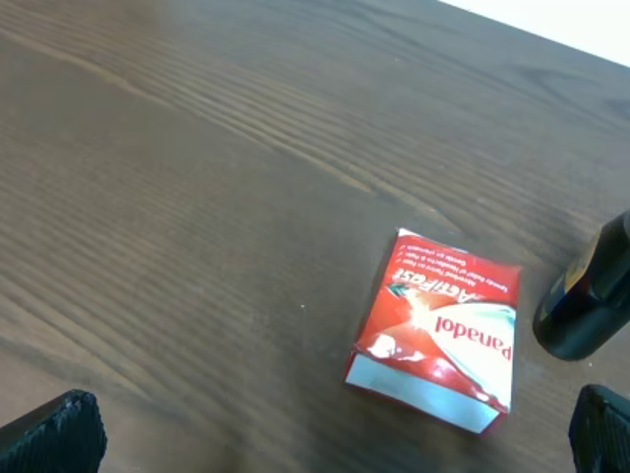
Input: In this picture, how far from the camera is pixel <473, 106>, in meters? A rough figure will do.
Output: The camera is 0.42 m from pixel <473, 106>.
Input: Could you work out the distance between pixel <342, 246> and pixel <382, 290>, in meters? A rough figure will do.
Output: Roughly 0.07 m in a straight line.
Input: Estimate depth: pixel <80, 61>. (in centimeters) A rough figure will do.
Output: Somewhere near 39 cm.
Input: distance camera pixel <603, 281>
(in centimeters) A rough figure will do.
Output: About 23 cm.
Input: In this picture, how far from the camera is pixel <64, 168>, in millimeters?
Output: That's 309 mm.
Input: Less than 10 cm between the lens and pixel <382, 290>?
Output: Nope
